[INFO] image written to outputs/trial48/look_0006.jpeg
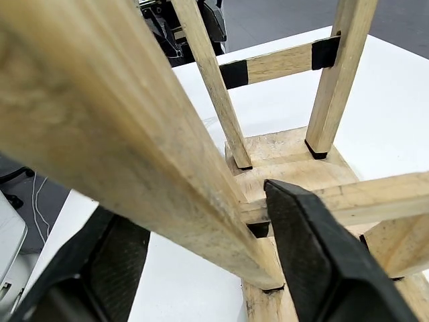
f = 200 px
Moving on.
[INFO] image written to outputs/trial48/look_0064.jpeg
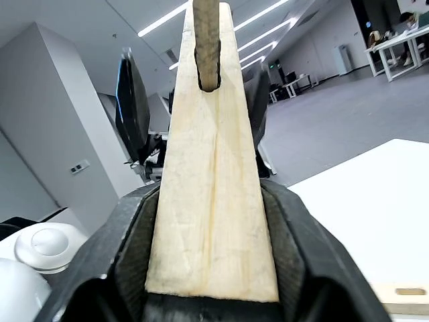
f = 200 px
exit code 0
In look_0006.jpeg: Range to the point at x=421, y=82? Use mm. 341 millimetres or so.
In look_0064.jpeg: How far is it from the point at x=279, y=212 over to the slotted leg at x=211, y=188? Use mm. Somewhere around 28 millimetres.
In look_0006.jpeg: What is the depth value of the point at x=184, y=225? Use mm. Depth: 64 millimetres.
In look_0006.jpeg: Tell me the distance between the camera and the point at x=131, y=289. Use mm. Somewhere near 68 millimetres.
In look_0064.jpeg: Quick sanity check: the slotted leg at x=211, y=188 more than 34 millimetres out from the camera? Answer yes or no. yes
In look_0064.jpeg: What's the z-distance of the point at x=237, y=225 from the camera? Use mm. Roughly 73 millimetres from the viewpoint.
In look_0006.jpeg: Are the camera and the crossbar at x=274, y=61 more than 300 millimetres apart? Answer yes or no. no
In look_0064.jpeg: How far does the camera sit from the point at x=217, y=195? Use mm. 79 millimetres.
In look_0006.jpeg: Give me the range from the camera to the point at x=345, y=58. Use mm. Estimated at 186 millimetres.
